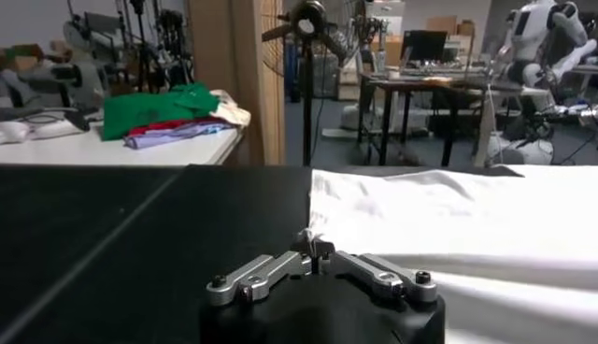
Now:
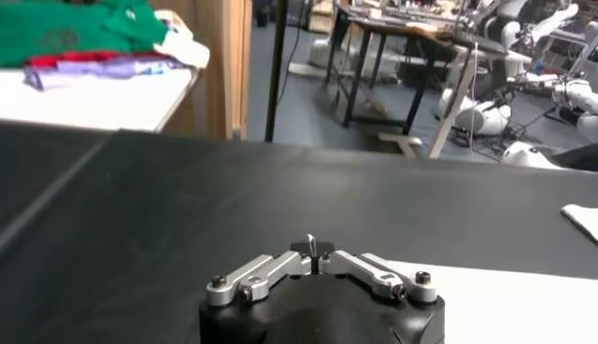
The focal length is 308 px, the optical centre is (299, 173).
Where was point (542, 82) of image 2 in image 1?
[566, 111]
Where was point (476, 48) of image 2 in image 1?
[490, 88]
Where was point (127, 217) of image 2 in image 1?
[199, 210]
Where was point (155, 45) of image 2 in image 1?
[210, 112]
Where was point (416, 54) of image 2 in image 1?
[442, 106]
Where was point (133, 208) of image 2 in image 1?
[203, 205]
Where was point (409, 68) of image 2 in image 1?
[438, 120]
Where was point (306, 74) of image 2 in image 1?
[339, 136]
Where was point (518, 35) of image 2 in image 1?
[539, 75]
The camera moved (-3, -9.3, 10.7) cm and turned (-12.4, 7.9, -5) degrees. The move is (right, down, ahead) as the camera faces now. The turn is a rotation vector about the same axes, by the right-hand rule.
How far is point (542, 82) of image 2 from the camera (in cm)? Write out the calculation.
Match in image 1: (566, 111)
Lens distortion: small
Corrected for the turn = (566, 111) rotated by (12.4, -7.9, 5) degrees = (518, 69)
Parallax in x = 518 - 542 = -24 px
Pixels from centre = 518 - 299 = 219 px
Depth = (focal length * move right - pixels from centre * move ahead) / parallax = (308 * (-3) - 219 * 10.7) / (-24) = (-924 - 2343.3) / (-24) = -3267.3 / (-24) = 136.1 cm
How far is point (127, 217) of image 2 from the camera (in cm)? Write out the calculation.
Match in image 1: (199, 210)
Lens distortion: small
Corrected for the turn = (199, 210) rotated by (12.4, -7.9, 5) degrees = (149, 132)
Parallax in y = 132 - 217 = -85 px
Pixels from centre = 132 - 173 = -41 px
Depth = (focal length * move down - pixels from centre * move ahead) / parallax = (308 * (-9.3) - (-41) * 10.7) / (-85) = (-2864.4 - (-438.7)) / (-85) = -2425.7 / (-85) = 28.5 cm
